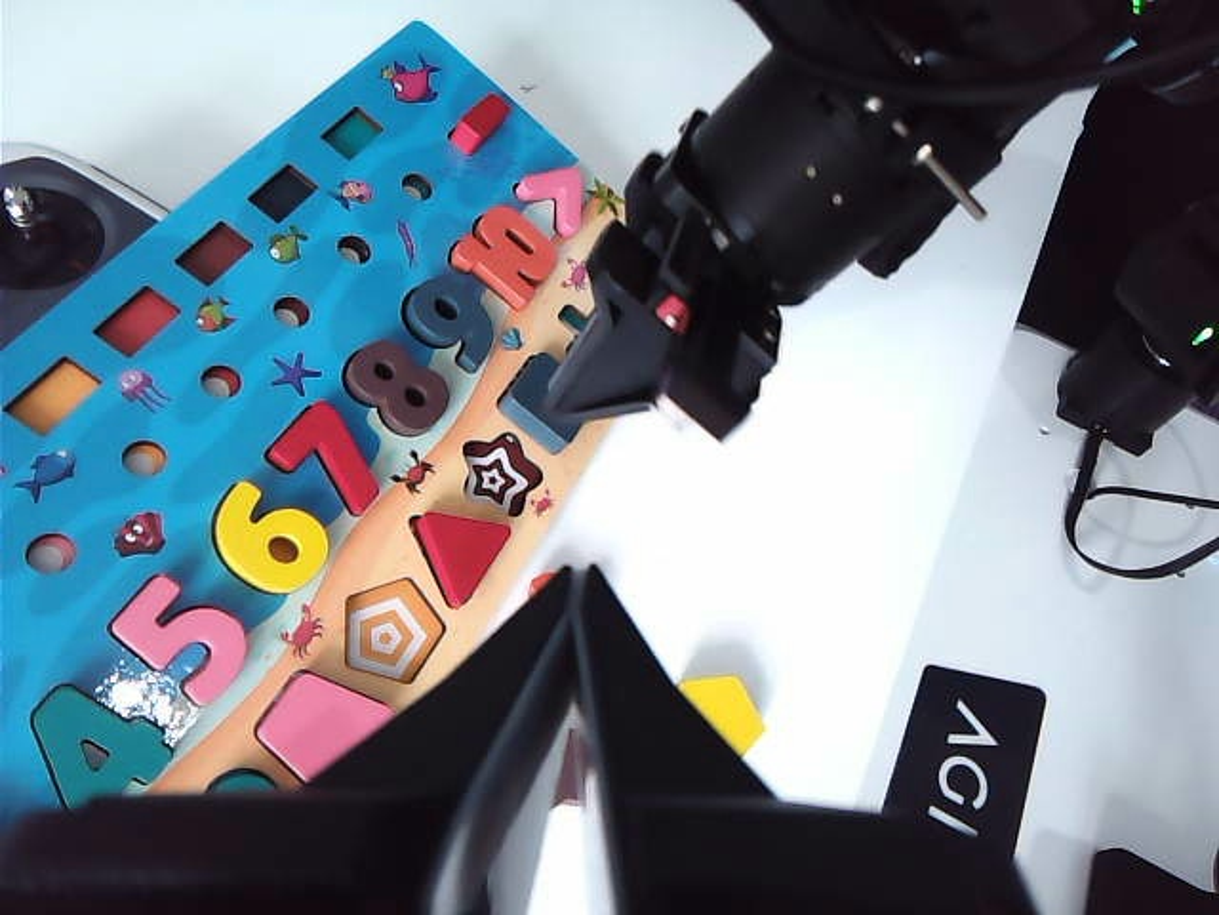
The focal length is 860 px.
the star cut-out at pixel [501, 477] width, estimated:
0.033m
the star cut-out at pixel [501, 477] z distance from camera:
0.372m
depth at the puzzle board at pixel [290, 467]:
0.331m
